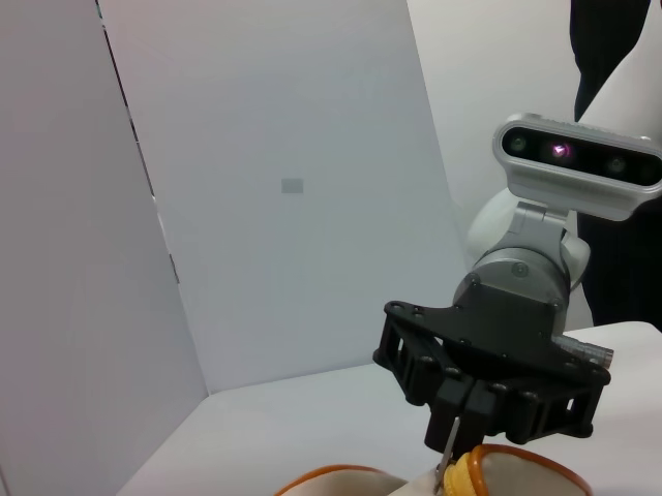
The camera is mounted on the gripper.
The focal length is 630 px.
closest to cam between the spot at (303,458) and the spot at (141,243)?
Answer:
spot at (303,458)
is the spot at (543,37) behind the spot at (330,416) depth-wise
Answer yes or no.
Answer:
yes
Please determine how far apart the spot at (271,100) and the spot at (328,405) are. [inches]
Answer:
16
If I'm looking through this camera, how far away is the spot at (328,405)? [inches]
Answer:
31
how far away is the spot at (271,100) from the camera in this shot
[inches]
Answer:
34
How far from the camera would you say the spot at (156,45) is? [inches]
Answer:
35
